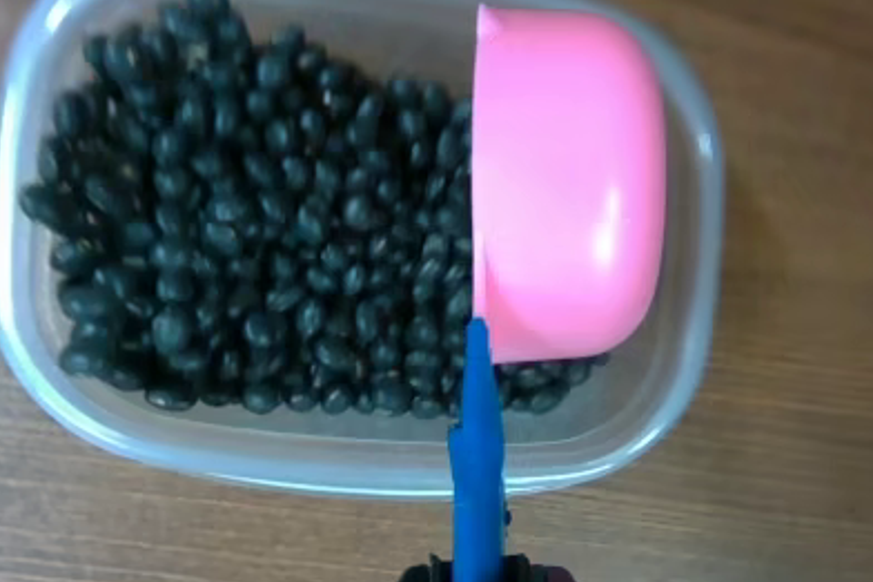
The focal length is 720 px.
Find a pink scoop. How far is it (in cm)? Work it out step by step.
Pixel: (571, 141)
Opposite edges: (569, 12), (569, 357)
Size in pixels = 357 - 12 = 345 px
Physical size ≈ 6.5 cm
Distance = focal length × physical size / size in pixels = 720 × 6.5 / 345 = 13.6 cm
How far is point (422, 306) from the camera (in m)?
0.189
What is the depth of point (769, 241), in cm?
26.2
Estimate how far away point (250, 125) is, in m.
0.164
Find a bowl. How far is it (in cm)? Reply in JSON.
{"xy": [388, 3], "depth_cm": 16.4}
